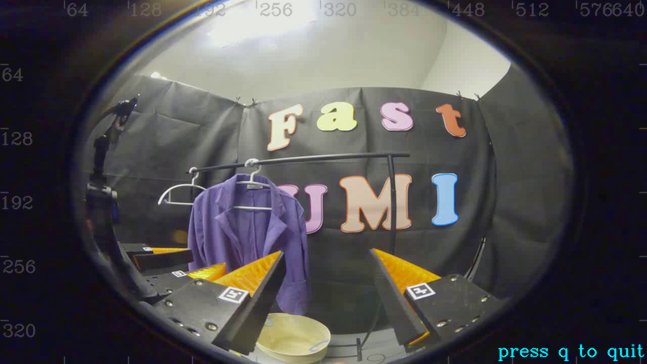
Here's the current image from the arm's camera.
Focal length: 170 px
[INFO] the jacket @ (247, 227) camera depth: 0.510 m
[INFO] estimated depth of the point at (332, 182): 0.832 m
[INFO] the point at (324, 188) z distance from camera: 0.841 m
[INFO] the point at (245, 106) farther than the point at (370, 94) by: 0.259 m
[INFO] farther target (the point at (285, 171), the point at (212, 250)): the point at (285, 171)
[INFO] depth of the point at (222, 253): 0.415 m
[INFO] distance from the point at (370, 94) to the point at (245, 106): 1.036 m
